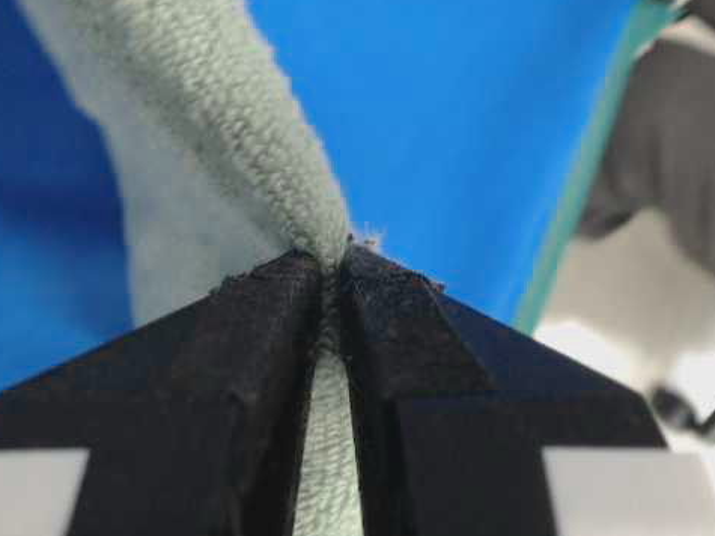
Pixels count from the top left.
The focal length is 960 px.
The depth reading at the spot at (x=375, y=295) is 0.131m.
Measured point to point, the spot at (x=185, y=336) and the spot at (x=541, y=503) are 0.046m apart.
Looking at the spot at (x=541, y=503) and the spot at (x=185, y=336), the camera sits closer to the spot at (x=541, y=503).
